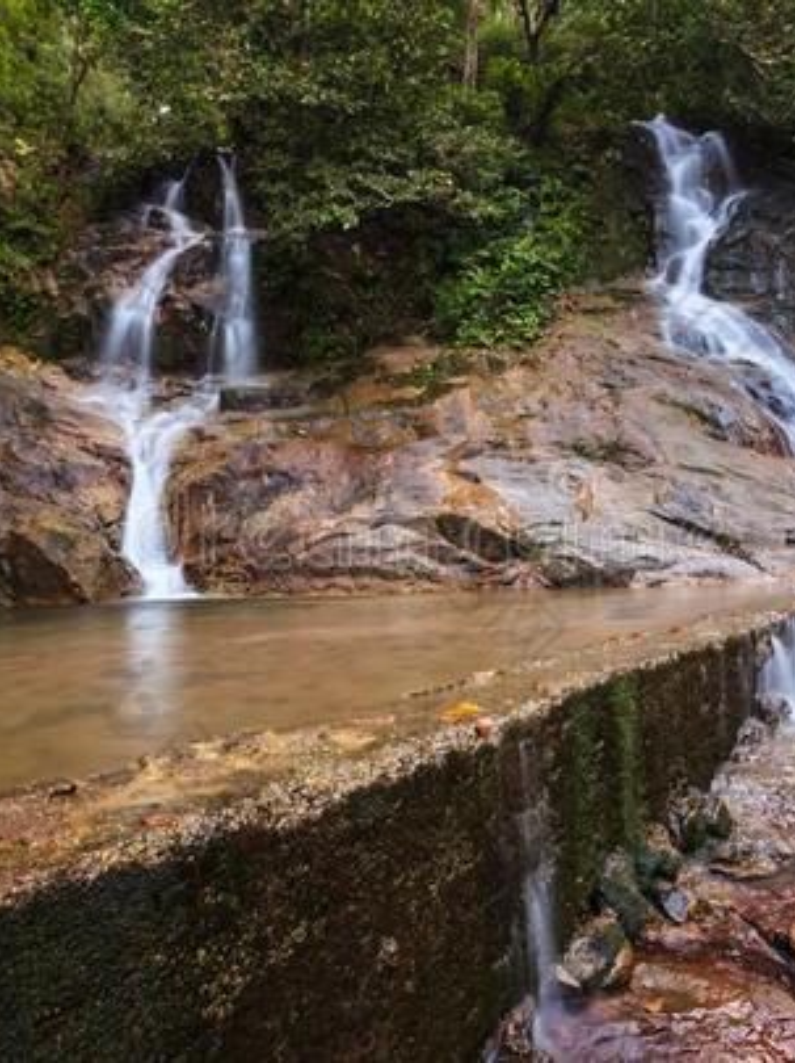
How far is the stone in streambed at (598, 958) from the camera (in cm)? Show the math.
Edge pixels: (594, 917), (593, 991)
Real size ≈ 20.2 cm
Size in the image = sqrt((594 - 593)^2 + (991 - 917)^2) = 74 px
Focal length ≈ 910 px
Depth = focal length * real size / size in the image = 910 * 20.2 / 74 = 248.4 cm
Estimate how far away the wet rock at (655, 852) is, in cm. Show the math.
Edge pixels: (658, 823), (658, 889)
Real size ≈ 21.7 cm
Size in the image = 889 - 823 = 66 px
Depth = focal length * real size / size in the image = 910 * 21.7 / 66 = 299.2 cm
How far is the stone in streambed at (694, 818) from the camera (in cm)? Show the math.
Edge pixels: (665, 822), (732, 822)
Real size ≈ 24.3 cm
Size in the image = 732 - 665 = 67 px
Depth = focal length * real size / size in the image = 910 * 24.3 / 67 = 330.0 cm
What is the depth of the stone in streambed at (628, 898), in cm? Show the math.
Edge pixels: (606, 860), (642, 933)
Real size ≈ 24.5 cm
Size in the image = sqrt((642 - 606)^2 + (933 - 860)^2) = 81 px
Depth = focal length * real size / size in the image = 910 * 24.5 / 81 = 275.2 cm
